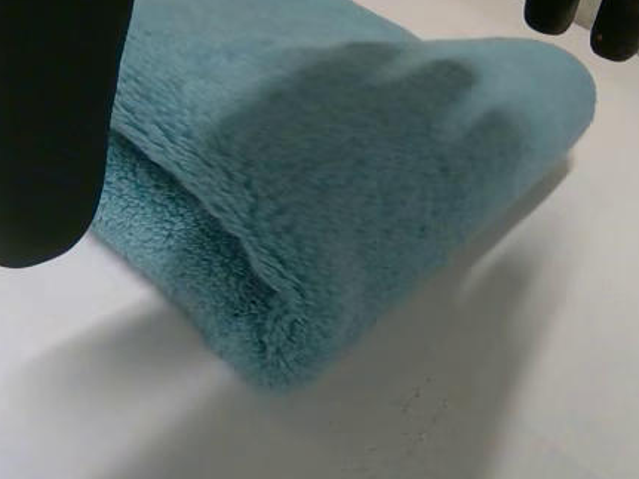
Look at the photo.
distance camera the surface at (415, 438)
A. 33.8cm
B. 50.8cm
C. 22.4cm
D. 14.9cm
D
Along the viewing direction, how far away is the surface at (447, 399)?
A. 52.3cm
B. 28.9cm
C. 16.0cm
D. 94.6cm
C
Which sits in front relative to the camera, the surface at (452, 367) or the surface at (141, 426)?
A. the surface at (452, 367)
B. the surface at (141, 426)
B
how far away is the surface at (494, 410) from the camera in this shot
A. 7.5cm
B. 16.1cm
B
